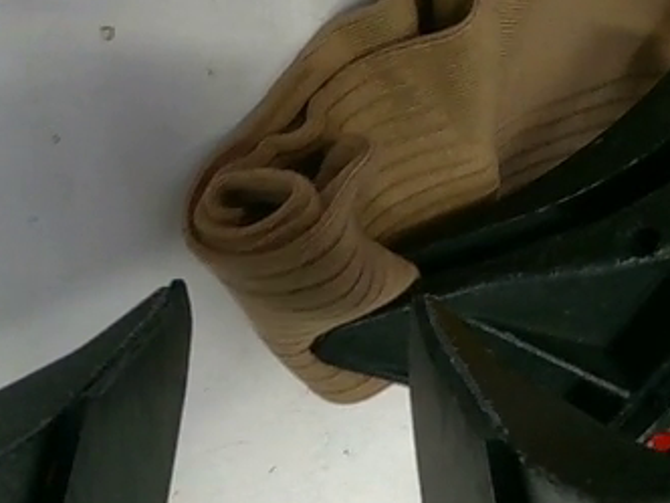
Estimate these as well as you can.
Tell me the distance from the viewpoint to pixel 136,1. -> 151 millimetres from the camera.
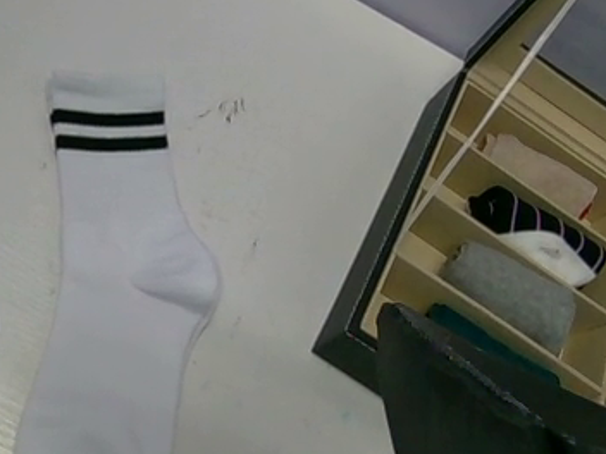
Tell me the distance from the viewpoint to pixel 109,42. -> 454 millimetres from the camera.
